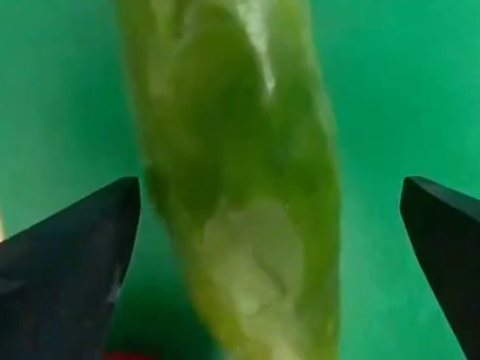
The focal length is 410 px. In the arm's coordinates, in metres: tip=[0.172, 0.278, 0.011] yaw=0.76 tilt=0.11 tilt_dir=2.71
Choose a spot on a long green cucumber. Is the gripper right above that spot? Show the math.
Long green cucumber: at (233, 132)
Going straight down, the gripper lands at: (285, 202)
Offset right in the picture ≈ -0.013 m
Offset up in the picture ≈ 0.021 m
Picture right, in the arm's axes = (cos(yaw), sin(yaw)) = (cos(0.76), sin(0.76)) = (0.725, 0.689)
Picture up, in the arm's axes = (-sin(yaw), cos(yaw)) = (-0.689, 0.725)
Move = offset right · picture right + offset up · picture up = -0.013 · (0.725, 0.689) + 0.021 · (-0.689, 0.725) = (-0.024, 0.006) m
Target = tip + move = (0.172, 0.278) + (-0.024, 0.006) = (0.148, 0.284) m
Length of the move = √((-0.024)² + 0.006²) = 0.025 m
Lined up (within 0.02 m)? 0.025 ≥ 0.02, so no
